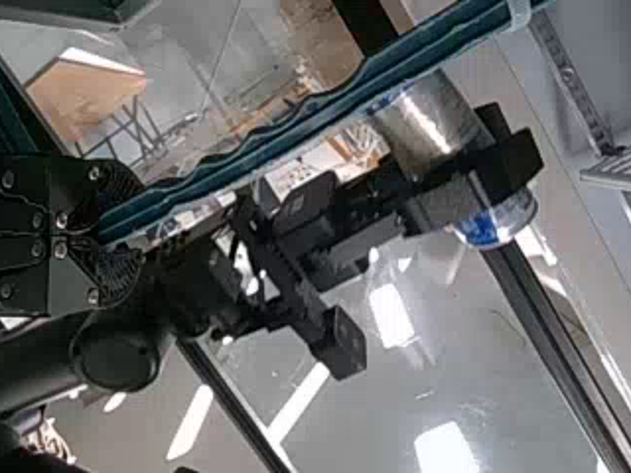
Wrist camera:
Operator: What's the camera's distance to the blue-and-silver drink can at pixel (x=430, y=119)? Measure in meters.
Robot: 0.239 m
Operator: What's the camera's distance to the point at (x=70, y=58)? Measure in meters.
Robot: 0.634 m
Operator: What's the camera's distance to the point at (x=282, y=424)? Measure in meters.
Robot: 0.701 m
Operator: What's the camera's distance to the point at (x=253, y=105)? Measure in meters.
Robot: 0.629 m
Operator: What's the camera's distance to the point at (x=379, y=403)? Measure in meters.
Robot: 0.667 m
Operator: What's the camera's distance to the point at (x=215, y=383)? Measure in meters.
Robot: 0.685 m
